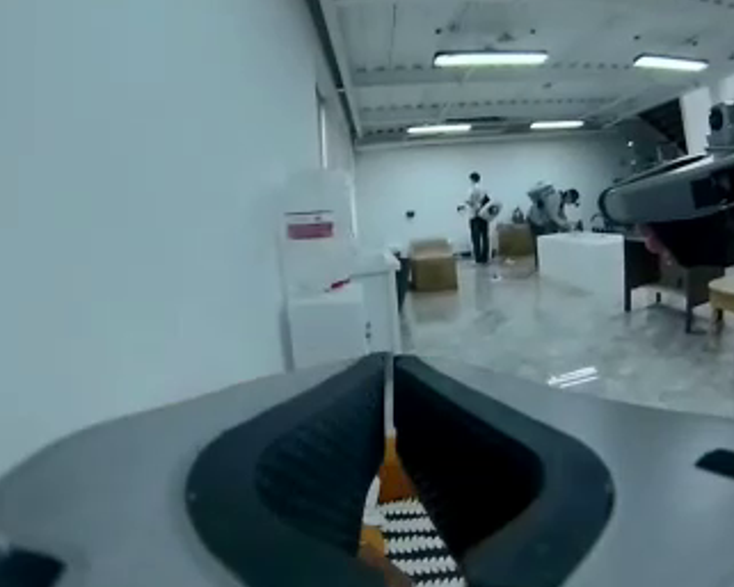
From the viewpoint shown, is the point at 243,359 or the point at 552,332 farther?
the point at 552,332

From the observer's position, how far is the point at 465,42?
8.987ft

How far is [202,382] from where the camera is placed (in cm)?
72.7

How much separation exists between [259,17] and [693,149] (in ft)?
19.956

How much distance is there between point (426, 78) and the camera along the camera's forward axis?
327.6cm

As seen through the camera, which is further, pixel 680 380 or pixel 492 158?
pixel 492 158

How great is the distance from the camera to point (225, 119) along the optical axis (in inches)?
32.84

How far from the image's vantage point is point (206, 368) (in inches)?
29.67

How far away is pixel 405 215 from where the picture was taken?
4.289m

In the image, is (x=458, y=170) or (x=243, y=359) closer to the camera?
(x=243, y=359)

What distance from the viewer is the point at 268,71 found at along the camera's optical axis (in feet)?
3.865

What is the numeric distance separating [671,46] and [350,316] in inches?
191.43

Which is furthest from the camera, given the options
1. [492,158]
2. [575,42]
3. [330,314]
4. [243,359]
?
[492,158]

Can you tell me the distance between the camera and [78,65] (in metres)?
0.335

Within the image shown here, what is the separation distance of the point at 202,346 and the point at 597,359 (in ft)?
7.999

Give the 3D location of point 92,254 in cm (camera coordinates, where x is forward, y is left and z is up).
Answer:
(42.6, 39.0, 3.2)

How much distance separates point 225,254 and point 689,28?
15.744ft

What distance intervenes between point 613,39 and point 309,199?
3.973 metres

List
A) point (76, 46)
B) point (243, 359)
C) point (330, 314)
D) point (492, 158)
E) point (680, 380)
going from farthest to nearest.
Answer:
point (492, 158) → point (680, 380) → point (330, 314) → point (243, 359) → point (76, 46)

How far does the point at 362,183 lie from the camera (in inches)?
166.03

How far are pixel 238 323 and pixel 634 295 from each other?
341.8 cm

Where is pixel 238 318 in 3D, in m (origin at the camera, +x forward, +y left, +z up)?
(0.947, 0.349, -0.078)

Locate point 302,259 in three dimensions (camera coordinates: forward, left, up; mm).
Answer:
(1291, 240, 123)
